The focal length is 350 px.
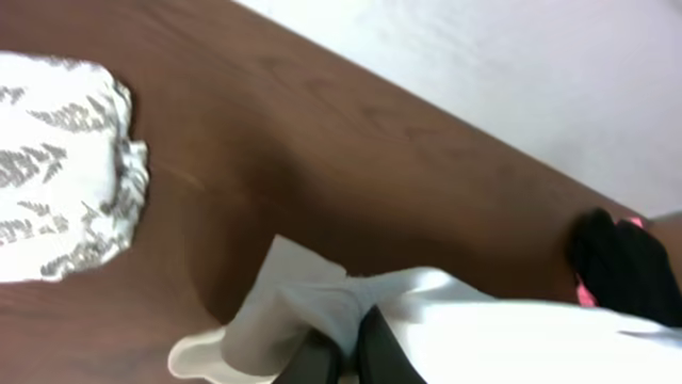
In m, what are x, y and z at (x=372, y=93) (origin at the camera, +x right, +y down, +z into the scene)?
(0.055, -0.189, 0.660)

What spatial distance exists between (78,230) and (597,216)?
3.091ft

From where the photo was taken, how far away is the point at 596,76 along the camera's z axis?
0.605 meters

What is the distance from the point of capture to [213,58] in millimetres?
536

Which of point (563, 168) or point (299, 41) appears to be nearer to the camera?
point (299, 41)

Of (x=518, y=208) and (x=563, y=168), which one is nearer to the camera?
(x=518, y=208)

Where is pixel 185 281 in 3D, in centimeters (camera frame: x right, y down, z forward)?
(-18.5, 10.4, 40.5)

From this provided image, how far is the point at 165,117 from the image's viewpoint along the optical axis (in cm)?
46.7

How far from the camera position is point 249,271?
441 mm

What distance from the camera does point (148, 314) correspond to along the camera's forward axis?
0.378 m

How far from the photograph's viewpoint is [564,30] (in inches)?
21.48

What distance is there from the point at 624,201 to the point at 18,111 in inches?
47.63

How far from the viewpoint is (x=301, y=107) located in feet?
1.881

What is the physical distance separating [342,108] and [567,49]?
1.274 ft

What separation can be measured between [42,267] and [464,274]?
0.567 meters

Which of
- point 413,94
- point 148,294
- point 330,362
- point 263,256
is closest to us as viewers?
point 330,362

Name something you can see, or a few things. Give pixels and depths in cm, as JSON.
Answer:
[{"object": "white T-shirt", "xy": [320, 309], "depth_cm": 8.4}, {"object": "leaf-print garment", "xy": [59, 160], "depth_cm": 34.7}]

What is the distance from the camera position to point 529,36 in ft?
1.850
